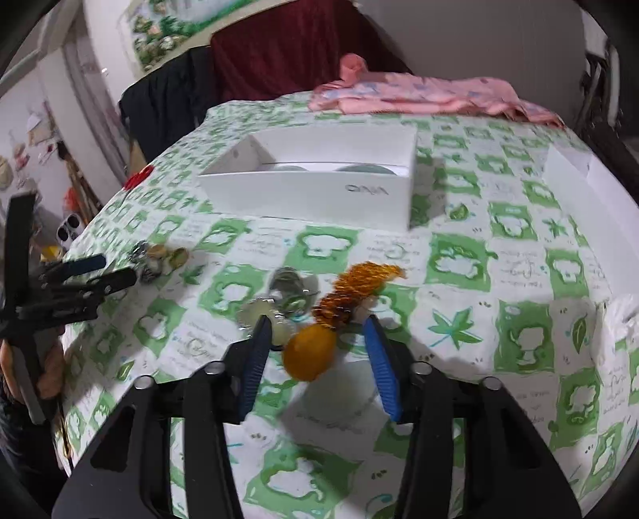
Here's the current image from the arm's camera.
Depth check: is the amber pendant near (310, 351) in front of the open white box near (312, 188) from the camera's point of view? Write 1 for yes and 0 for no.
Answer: 1
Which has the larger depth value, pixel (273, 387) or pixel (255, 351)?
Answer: pixel (273, 387)
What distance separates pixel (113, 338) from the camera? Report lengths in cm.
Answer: 15.0 centimeters
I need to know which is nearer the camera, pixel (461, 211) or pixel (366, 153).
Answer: pixel (461, 211)
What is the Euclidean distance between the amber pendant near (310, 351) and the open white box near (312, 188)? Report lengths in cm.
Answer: 11.0 centimeters
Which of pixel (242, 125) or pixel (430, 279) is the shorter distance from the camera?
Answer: pixel (430, 279)
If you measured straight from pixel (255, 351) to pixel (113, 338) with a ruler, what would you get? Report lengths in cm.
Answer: 17.1 centimeters
